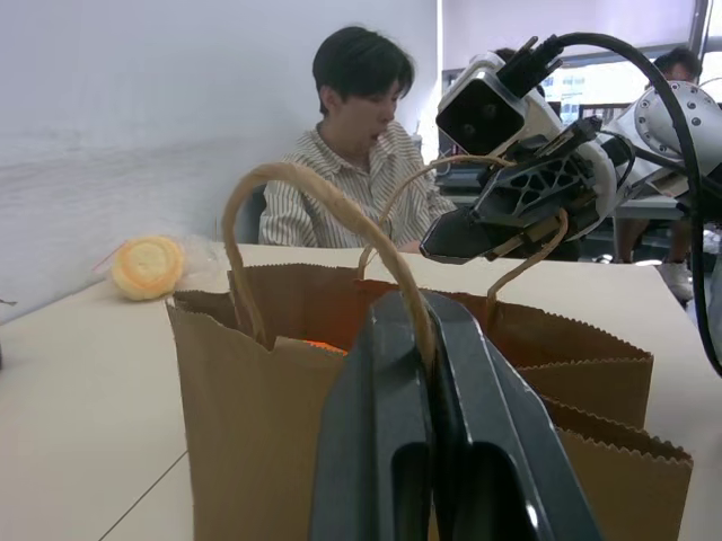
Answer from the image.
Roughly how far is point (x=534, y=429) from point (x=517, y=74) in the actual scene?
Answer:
about 24.0 centimeters
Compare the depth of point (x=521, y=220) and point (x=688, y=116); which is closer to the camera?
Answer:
point (x=521, y=220)
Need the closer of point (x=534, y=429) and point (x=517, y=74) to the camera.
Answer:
point (x=534, y=429)
